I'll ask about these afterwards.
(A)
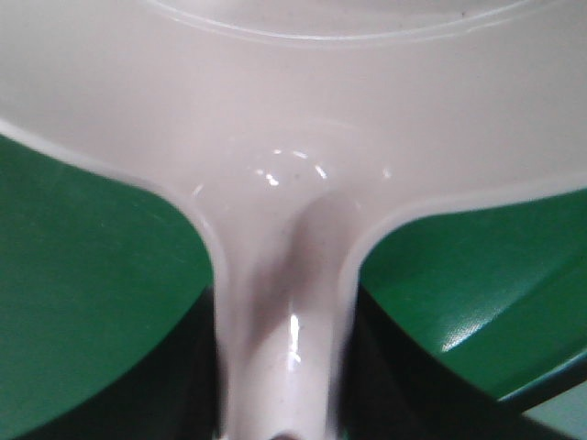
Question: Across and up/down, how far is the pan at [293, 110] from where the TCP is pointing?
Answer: right: 0.003 m; up: 0.051 m

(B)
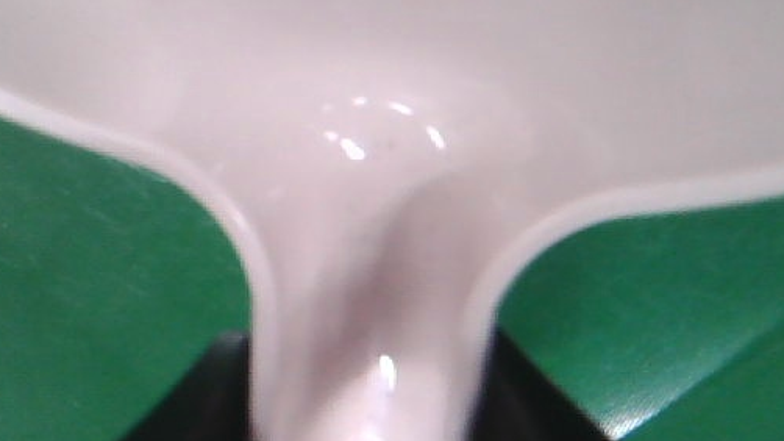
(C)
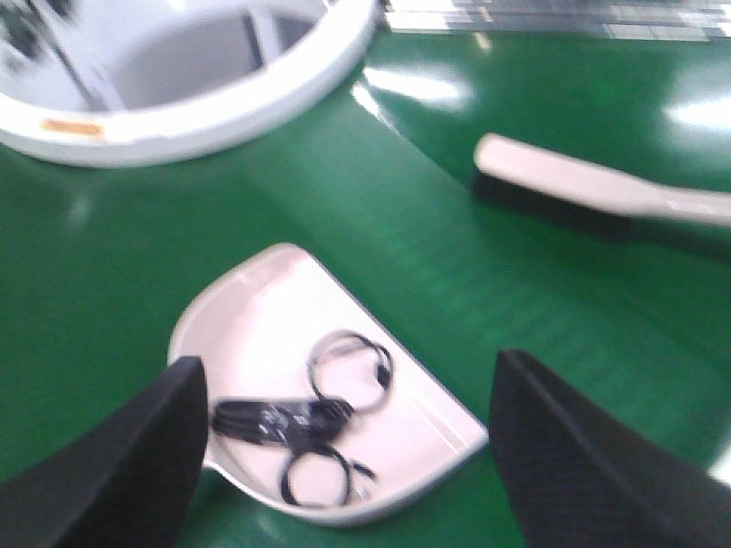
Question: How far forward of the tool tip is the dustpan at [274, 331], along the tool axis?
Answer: 0.315 m

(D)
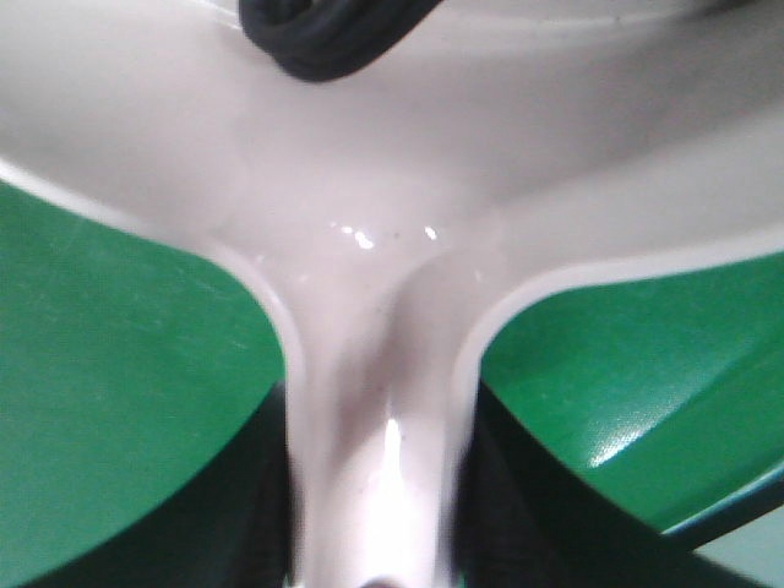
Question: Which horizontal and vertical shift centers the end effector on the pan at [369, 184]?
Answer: left: 0.001 m; up: 0.044 m

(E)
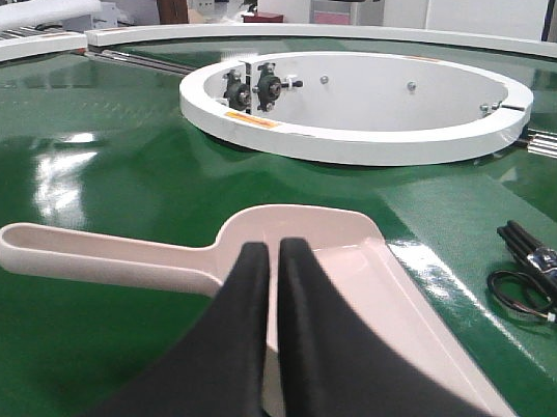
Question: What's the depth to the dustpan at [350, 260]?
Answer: 0.436 m

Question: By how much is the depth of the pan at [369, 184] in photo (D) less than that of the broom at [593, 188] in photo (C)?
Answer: 0.352 m

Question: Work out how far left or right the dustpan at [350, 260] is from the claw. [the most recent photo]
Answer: right: 0.071 m

